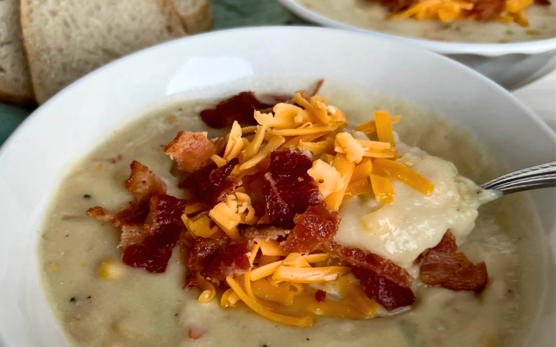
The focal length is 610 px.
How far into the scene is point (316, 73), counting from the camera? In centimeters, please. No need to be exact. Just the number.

23

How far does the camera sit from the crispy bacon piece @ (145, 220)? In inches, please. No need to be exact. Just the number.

7

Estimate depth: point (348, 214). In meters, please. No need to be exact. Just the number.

0.18

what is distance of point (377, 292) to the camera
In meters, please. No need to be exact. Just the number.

0.17

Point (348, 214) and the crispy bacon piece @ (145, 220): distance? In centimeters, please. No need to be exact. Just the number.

6

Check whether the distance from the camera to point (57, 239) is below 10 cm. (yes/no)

No.

